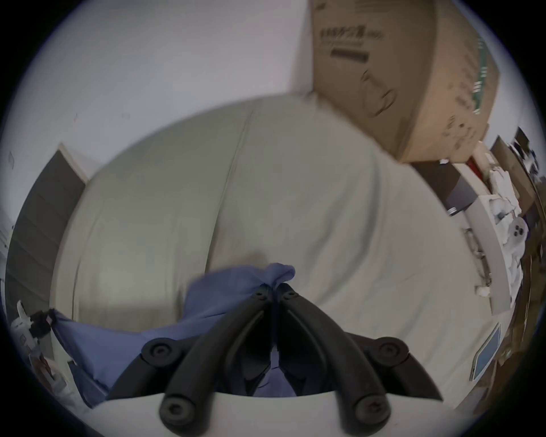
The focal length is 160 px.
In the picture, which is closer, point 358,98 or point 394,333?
point 394,333

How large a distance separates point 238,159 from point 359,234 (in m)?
0.275

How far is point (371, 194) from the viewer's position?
9.69 inches

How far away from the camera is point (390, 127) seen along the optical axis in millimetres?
278

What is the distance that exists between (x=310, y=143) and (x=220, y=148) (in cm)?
22.0

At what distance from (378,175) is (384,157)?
8.2 centimetres

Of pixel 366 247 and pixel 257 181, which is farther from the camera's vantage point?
pixel 257 181

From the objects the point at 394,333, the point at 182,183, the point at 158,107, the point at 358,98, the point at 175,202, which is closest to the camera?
the point at 394,333

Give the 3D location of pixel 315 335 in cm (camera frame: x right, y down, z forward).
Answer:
(1.8, 4.9, 5.5)

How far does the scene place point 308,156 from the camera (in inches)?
12.26

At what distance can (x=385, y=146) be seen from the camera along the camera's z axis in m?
0.315

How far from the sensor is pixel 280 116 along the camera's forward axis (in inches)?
17.23

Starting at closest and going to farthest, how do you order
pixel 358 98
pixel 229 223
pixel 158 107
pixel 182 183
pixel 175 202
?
1. pixel 229 223
2. pixel 175 202
3. pixel 182 183
4. pixel 358 98
5. pixel 158 107

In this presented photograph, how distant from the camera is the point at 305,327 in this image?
61mm

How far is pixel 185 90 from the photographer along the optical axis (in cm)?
49.6

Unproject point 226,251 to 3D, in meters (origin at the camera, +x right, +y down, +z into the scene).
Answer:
(-0.065, 0.046, 0.216)

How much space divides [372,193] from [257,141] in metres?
0.279

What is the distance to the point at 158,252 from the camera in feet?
0.737

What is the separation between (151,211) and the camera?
27.8cm

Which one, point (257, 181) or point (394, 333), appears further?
point (257, 181)

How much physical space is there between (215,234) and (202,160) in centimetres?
21.4

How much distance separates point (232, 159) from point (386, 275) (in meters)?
0.354

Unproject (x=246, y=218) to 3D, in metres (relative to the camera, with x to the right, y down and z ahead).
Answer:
(-0.040, -0.001, 0.244)
